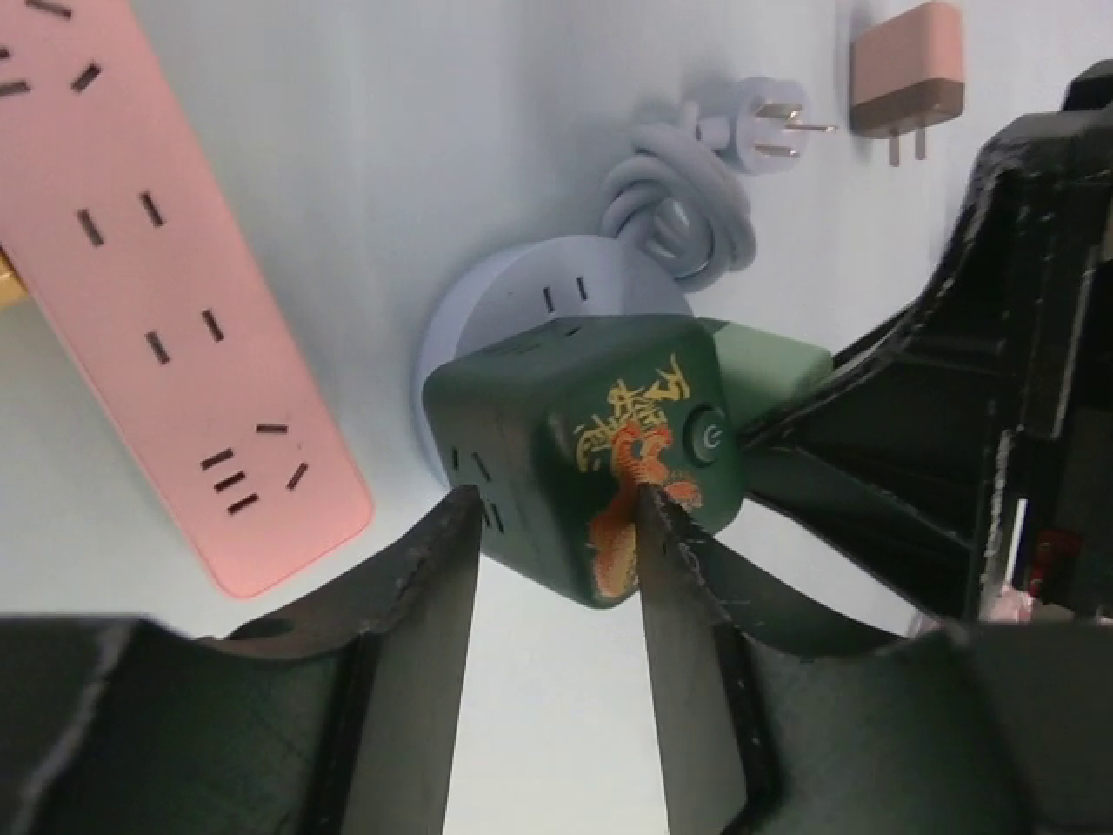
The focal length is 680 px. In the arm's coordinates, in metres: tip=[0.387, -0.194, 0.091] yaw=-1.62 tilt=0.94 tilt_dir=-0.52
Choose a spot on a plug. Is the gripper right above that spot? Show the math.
Plug: pixel (906, 60)
Spot straight below the gripper: (553, 503)
Error right in the image ≈ 0.208 m
Error up in the image ≈ 0.162 m
Image right, in the arm's axes = (cos(yaw), sin(yaw)) = (cos(-1.62), sin(-1.62)) = (-0.049, -0.999)
Image up, in the arm's axes = (-sin(yaw), cos(yaw)) = (0.999, -0.049)
Move = error right × image right + error up × image up = 0.208 × (-0.049, -0.999) + 0.162 × (0.999, -0.049) = (0.152, -0.216) m
Target = tip + move = (0.387, -0.194) + (0.152, -0.216) = (0.539, -0.410) m
Distance to move = √(0.152² + (-0.216)²) = 0.264 m
Lined up (within 0.02 m)? 0.264 ≥ 0.02, so no
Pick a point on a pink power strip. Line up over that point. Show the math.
Pink power strip: pixel (122, 239)
Spot straight below the gripper: (553, 503)
Error right in the image ≈ -0.079 m
Error up in the image ≈ 0.059 m
Image right, in the arm's axes = (cos(yaw), sin(yaw)) = (cos(-1.62), sin(-1.62)) = (-0.049, -0.999)
Image up, in the arm's axes = (-sin(yaw), cos(yaw)) = (0.999, -0.049)
Move = error right × image right + error up × image up = -0.079 × (-0.049, -0.999) + 0.059 × (0.999, -0.049) = (0.063, 0.076) m
Target = tip + move = (0.387, -0.194) + (0.063, 0.076) = (0.450, -0.118) m
Distance to move = √(0.063² + 0.076²) = 0.099 m
Lined up before moving (within 0.02 m)? 0.099 ≥ 0.02, so no
